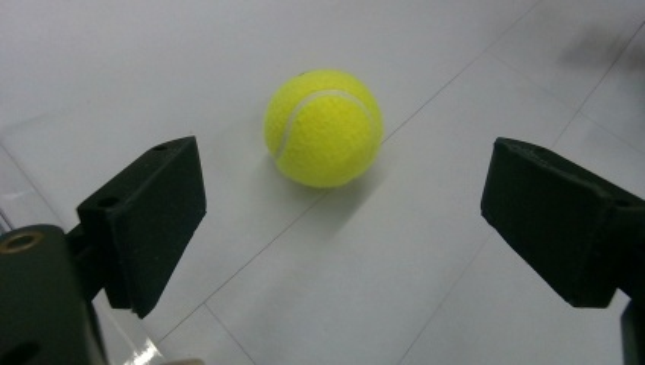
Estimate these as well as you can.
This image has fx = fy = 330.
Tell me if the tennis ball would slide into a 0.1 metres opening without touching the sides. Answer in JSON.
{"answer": true}
